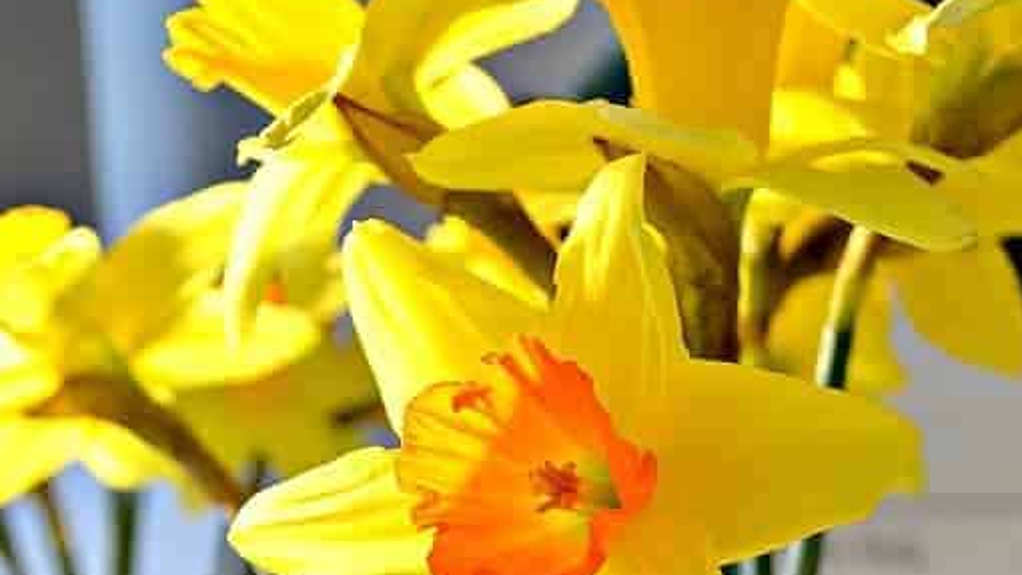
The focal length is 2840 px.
> Please identify which of the green stem near column 802, row 569 and the yellow daffodil near column 564, row 489 is nearest the camera.
A: the green stem B: the yellow daffodil
B
> real length of the yellow petal near column 572, row 147?
A: 9.0 centimeters B: 4.4 centimeters
B
> I'd like the distance from the camera to the bouquet of daffodils near column 646, row 535.
A: 73.1 centimeters B: 36.4 centimeters
B
> Estimate how far from the lens the yellow petal near column 572, row 147 is.
A: 22.5 centimeters B: 37.7 centimeters C: 13.5 centimeters
B
